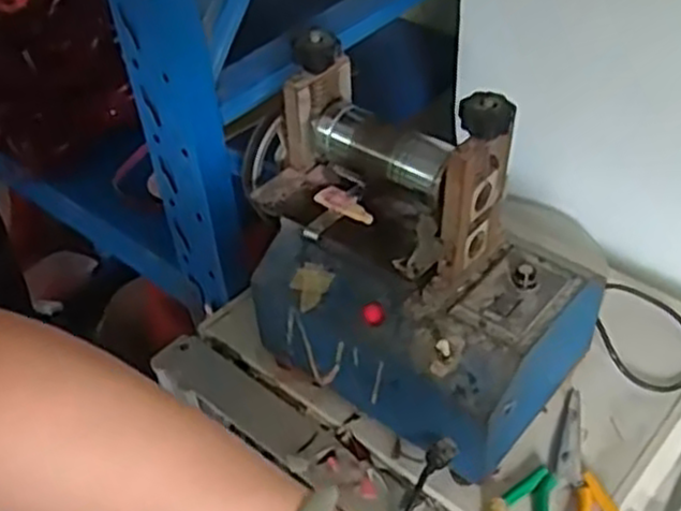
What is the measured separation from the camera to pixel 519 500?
0.634 m

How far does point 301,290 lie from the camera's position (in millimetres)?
672

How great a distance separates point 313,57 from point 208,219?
0.230 metres

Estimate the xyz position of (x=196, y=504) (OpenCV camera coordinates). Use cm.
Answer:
(-5.7, 9.9, 32.3)

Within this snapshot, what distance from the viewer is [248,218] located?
0.784 m

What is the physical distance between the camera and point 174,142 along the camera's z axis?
727mm

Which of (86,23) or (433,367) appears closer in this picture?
(433,367)

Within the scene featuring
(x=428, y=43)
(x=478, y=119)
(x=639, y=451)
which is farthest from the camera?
(x=428, y=43)

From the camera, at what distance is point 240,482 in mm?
326

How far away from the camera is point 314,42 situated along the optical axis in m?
0.612

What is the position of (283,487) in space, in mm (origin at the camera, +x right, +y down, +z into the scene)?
(-23, 94, 326)

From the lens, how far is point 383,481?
661 mm

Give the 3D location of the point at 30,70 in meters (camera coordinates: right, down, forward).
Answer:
(-0.381, -0.228, 1.005)

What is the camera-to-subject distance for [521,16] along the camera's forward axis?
0.879 m

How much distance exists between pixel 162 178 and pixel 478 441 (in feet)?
1.271

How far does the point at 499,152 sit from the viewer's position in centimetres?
58.1

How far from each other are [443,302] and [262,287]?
16.7 cm

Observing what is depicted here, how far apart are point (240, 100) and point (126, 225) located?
0.269 m

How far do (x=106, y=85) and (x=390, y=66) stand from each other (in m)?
0.447

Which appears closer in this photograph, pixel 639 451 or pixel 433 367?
pixel 433 367

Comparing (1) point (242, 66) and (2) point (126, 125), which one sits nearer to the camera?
(1) point (242, 66)

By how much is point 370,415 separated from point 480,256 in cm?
16.9

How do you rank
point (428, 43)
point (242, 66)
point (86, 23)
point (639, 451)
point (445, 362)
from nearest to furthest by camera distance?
1. point (445, 362)
2. point (639, 451)
3. point (242, 66)
4. point (86, 23)
5. point (428, 43)
